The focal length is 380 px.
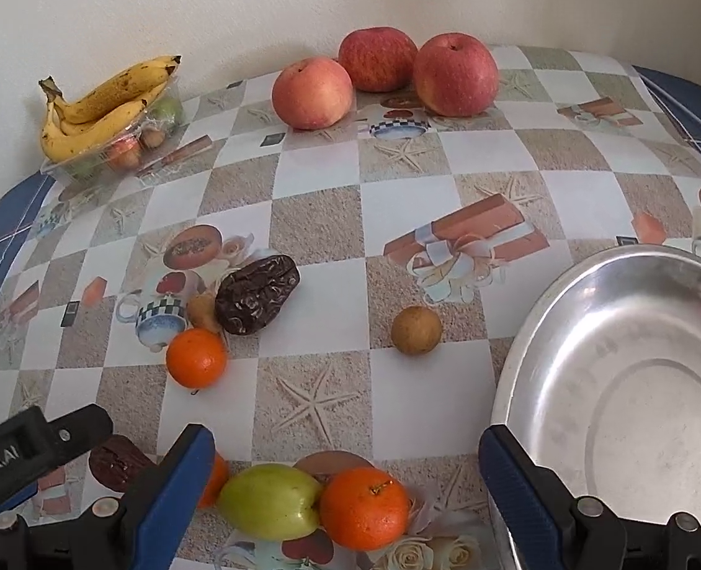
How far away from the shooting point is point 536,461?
15.4 cm

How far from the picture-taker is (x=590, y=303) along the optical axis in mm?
178

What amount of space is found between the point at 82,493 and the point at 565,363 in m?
0.310

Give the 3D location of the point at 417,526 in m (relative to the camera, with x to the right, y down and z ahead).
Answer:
(0.033, 0.112, 0.151)

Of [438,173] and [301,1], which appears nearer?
[438,173]

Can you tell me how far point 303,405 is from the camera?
0.635ft

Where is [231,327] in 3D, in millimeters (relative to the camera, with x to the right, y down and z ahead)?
(-67, 23, 206)

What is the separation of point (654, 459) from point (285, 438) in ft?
0.669

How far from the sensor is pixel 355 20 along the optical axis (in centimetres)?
36.5

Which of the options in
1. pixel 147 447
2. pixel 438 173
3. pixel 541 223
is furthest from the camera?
pixel 438 173

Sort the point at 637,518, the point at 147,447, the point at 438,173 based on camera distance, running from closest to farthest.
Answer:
the point at 637,518 < the point at 147,447 < the point at 438,173

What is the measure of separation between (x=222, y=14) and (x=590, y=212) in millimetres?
429

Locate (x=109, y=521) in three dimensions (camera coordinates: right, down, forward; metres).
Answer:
(-0.052, 0.049, 0.057)

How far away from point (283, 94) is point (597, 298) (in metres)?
0.277

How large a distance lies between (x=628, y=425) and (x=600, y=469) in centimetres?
2.9

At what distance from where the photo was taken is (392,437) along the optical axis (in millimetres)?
177

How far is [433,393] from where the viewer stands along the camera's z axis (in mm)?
185

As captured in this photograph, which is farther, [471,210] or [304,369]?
[471,210]

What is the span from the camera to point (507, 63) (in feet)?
1.121

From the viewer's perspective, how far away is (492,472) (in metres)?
0.094

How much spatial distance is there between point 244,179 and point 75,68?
1.201 ft

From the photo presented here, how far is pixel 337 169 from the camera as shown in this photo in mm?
277

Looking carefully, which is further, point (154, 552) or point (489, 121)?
point (489, 121)
